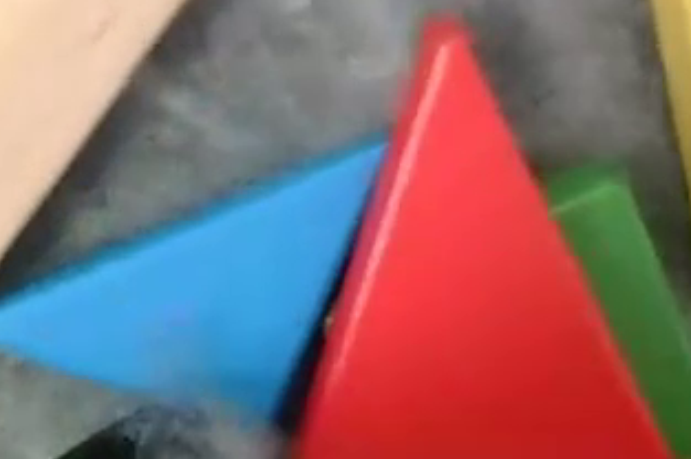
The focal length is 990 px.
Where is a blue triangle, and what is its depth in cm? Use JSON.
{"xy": [188, 310], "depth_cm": 10.0}
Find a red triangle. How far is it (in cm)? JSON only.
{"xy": [486, 455], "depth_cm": 10.0}
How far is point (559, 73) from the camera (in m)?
0.106
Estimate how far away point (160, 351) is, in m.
0.102
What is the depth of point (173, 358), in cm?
10.2
